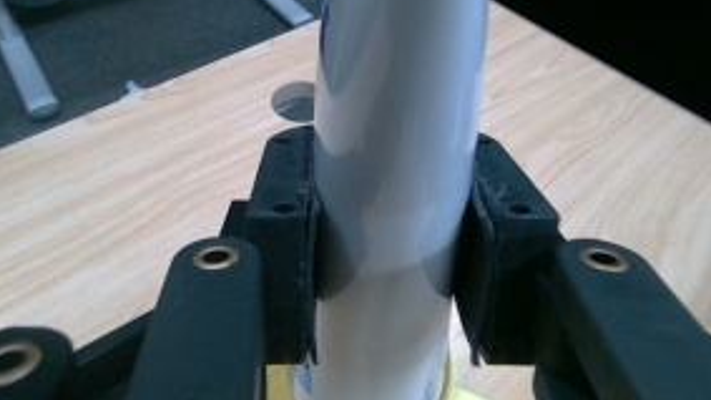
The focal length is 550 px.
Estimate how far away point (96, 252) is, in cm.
33.2
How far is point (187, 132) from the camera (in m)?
0.41
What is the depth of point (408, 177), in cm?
7.4
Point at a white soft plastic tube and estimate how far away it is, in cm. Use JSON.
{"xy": [403, 31], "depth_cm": 6.5}
